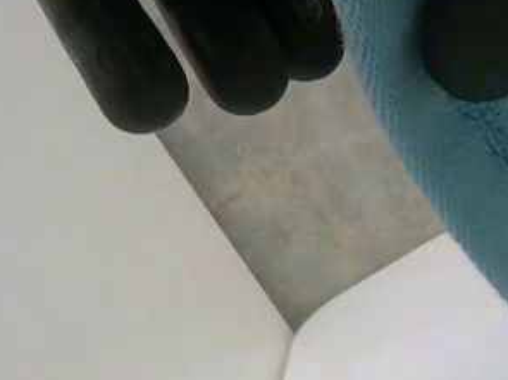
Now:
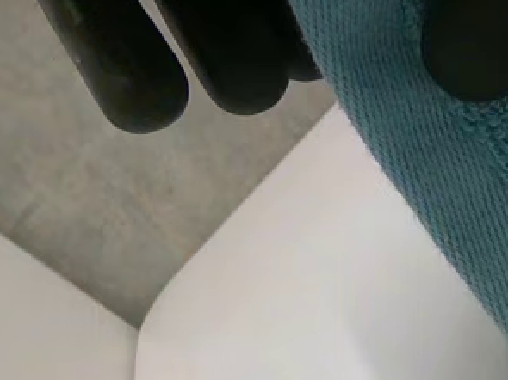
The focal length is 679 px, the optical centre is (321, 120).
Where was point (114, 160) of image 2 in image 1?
[317, 174]
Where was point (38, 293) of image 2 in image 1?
[225, 270]
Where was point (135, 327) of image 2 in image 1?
[292, 330]
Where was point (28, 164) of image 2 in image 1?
[245, 156]
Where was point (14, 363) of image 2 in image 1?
[198, 322]
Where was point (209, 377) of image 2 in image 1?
out of view
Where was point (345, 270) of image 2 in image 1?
out of view
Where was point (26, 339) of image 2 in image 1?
[210, 305]
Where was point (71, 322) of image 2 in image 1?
[244, 305]
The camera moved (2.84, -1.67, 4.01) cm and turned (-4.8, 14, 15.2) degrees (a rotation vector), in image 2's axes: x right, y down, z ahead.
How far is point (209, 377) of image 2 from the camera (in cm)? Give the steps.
Same point in image 1: out of view, so can't triangulate
Depth by eye ≈ 42.9 cm
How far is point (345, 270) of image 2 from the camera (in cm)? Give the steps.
Same point in image 1: out of view, so can't triangulate
Depth by eye ≈ 39.3 cm
